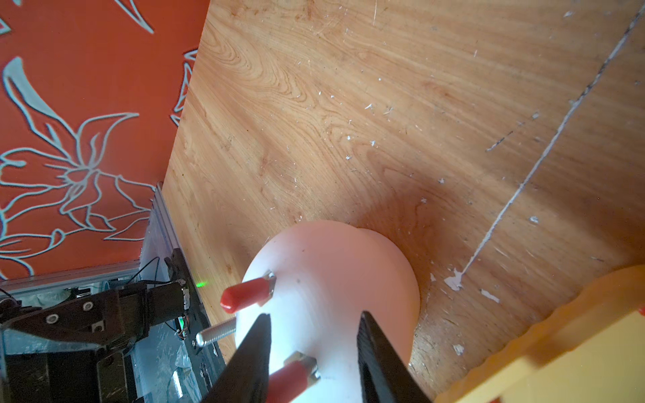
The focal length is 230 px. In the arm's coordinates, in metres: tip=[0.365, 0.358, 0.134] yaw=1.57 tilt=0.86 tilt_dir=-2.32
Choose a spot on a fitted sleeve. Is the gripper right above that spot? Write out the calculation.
Fitted sleeve: at (289, 380)
Where the gripper would land: (345, 309)
Offset right in the image ≈ -0.009 m
Offset up in the image ≈ -0.021 m
Image right, in the arm's axes = (cos(yaw), sin(yaw)) = (cos(1.57), sin(1.57)) = (0.001, 1.000)
Image up, in the arm's axes = (-sin(yaw), cos(yaw)) = (-1.000, 0.001)
Move = offset right × image right + offset up × image up = -0.009 × (0.001, 1.000) + (-0.021) × (-1.000, 0.001) = (0.021, -0.009) m
New position = tip + move = (0.365, 0.358) + (0.021, -0.009) = (0.386, 0.349) m
Length of the move = √(0.021² + (-0.009)²) = 0.023 m
Lined up (within 0.02 m)? 0.023 ≥ 0.02, so no
